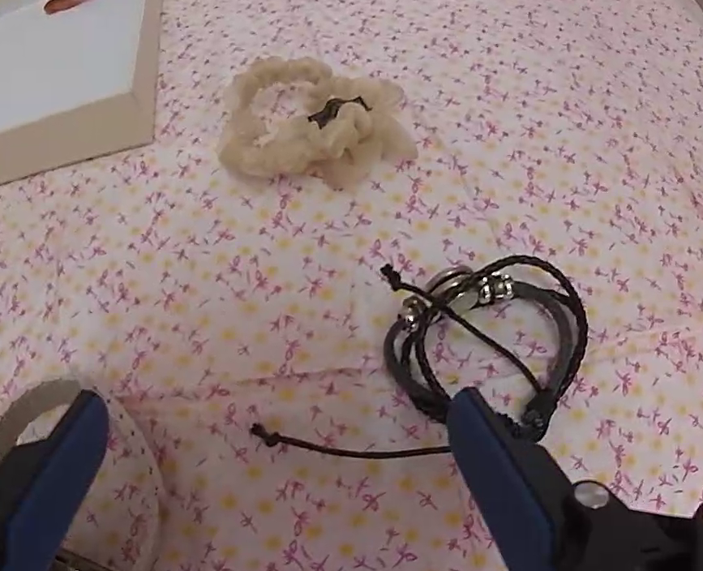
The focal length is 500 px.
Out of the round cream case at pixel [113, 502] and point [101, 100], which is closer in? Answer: Of the round cream case at pixel [113, 502] and point [101, 100], the shallower in depth is the round cream case at pixel [113, 502].
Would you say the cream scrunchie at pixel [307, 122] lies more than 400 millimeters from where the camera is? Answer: nope
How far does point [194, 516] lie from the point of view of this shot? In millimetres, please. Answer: Measured from the camera, point [194, 516] is 143 millimeters away.
